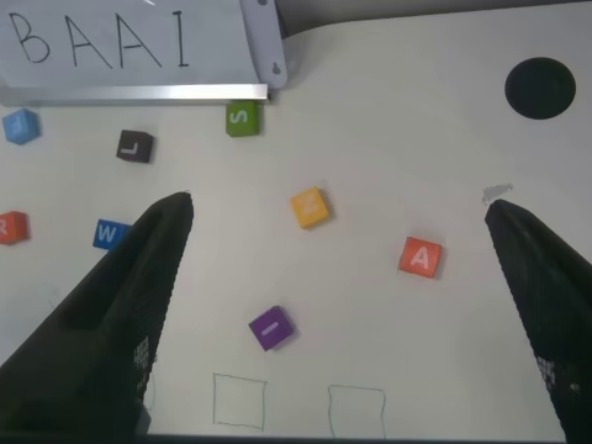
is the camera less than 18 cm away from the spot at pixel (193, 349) No
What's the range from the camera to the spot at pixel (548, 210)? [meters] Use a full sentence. The spot at pixel (548, 210) appears at a camera distance of 0.341 m.
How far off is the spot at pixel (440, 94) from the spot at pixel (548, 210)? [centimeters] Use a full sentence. From the spot at pixel (548, 210) to the spot at pixel (440, 94) it is 14.2 cm.
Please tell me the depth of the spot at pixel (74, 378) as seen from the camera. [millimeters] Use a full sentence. Relative to the camera, the spot at pixel (74, 378) sits at a depth of 73 mm.
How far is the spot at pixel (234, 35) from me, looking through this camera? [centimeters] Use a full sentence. Measured from the camera, the spot at pixel (234, 35) is 35.8 cm away.
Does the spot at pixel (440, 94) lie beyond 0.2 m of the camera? Yes
